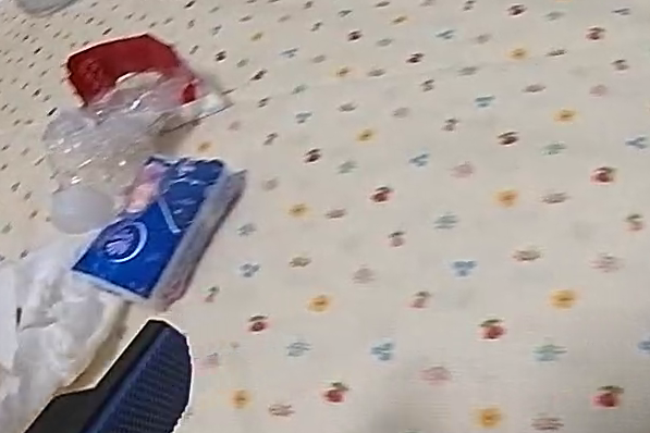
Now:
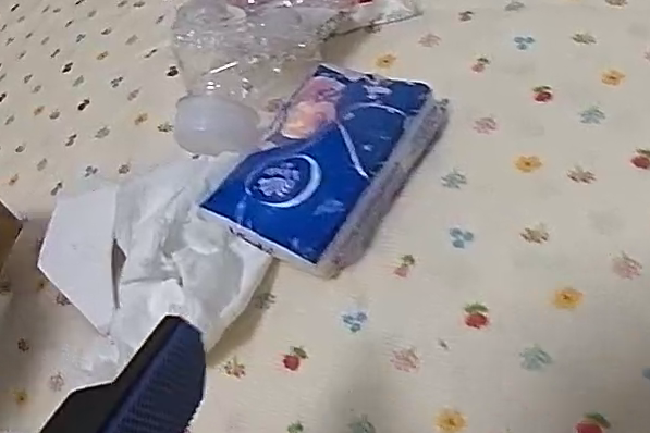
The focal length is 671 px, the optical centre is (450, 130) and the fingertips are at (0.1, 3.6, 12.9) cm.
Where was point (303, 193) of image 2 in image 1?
[136, 249]
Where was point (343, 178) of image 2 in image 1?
[162, 236]
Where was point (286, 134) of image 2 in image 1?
[130, 210]
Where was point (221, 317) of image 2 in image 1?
[88, 344]
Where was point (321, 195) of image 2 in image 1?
[148, 249]
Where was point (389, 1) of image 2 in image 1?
[208, 98]
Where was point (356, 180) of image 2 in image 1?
[171, 236]
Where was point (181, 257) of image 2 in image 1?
[58, 306]
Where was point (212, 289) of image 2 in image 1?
[81, 326]
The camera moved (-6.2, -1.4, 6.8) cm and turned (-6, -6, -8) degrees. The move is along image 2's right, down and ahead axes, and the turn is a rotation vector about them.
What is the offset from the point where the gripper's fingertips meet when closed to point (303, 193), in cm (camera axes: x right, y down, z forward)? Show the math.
Match in image 1: (136, 249)
Lens distortion: too large to triangulate
Estimated depth: about 20.2 cm
Right of the camera = (x - centre x) * depth / focal length = (303 - 450) * 20.2 / 671 = -4.4 cm
Down from the camera = (y - centre y) * depth / focal length = (193 - 130) * 20.2 / 671 = 1.9 cm
From the fingertips = (right, down, depth) - fingertips = (-4.4, 1.9, 20.2) - (0.1, 3.6, 12.9) = (-4.5, -1.7, 7.3) cm
Between the fingers? no
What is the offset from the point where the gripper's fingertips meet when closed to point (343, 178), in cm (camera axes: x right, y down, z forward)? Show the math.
Match in image 1: (162, 236)
Lens distortion: too large to triangulate
Estimated depth: about 20.4 cm
Right of the camera = (x - centre x) * depth / focal length = (343 - 450) * 20.4 / 671 = -3.3 cm
Down from the camera = (y - centre y) * depth / focal length = (178 - 130) * 20.4 / 671 = 1.5 cm
From the fingertips = (right, down, depth) - fingertips = (-3.3, 1.5, 20.4) - (0.1, 3.6, 12.9) = (-3.4, -2.1, 7.5) cm
Between the fingers? no
